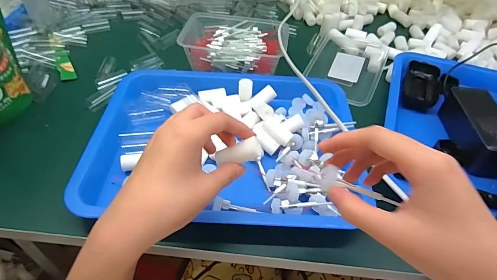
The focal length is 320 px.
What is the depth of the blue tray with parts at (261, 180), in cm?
41.8
